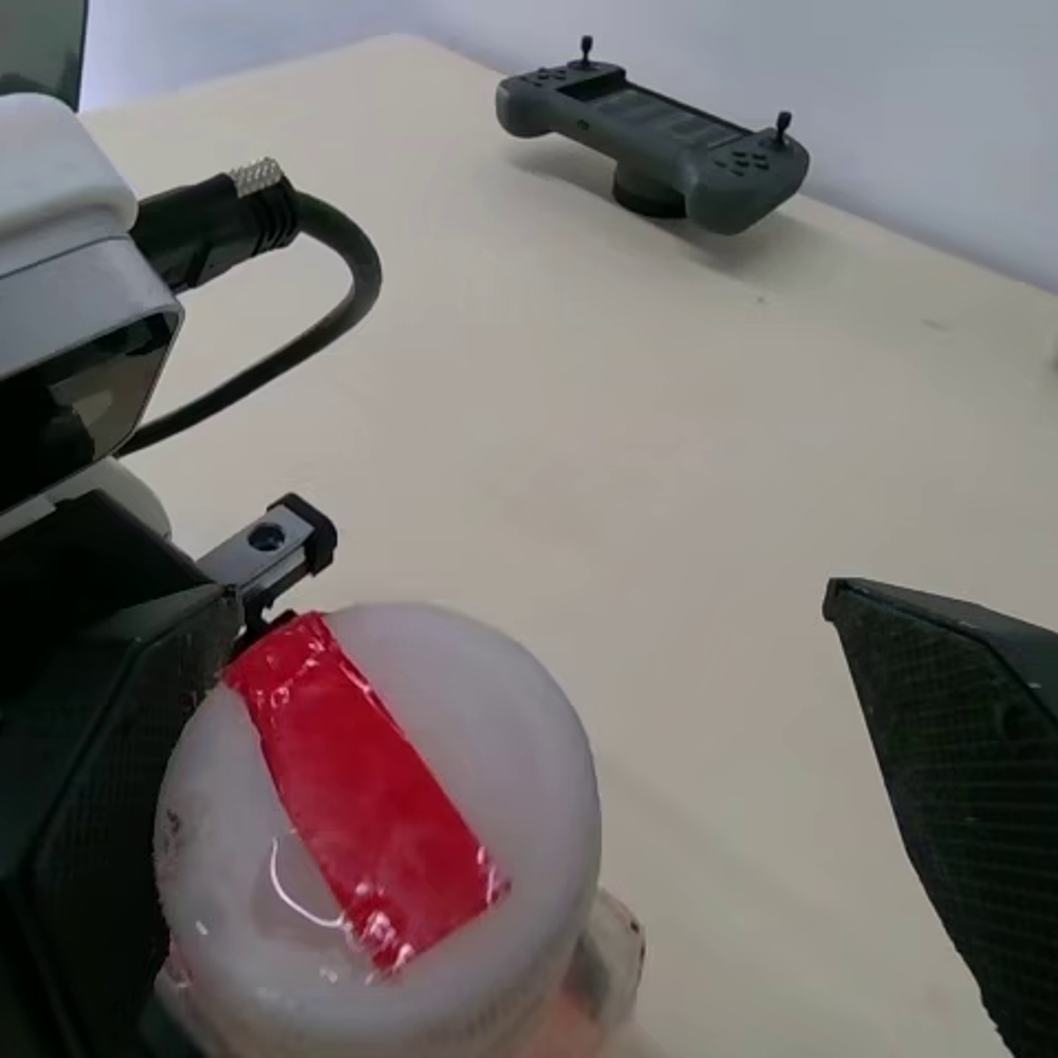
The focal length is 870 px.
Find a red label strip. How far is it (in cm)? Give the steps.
Position in the image: (408, 871)
Endpoints: (252, 648), (448, 933)
Apparent size = √((448 − 252)² + (933 − 648)²) = 346 px
Physical size ≈ 3.4 cm
Depth = focal length × physical size ÷ apparent size = 870 × 3.4 ÷ 346 = 8.5 cm
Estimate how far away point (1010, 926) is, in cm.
6.8
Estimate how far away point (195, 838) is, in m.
0.074
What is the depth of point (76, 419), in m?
0.113
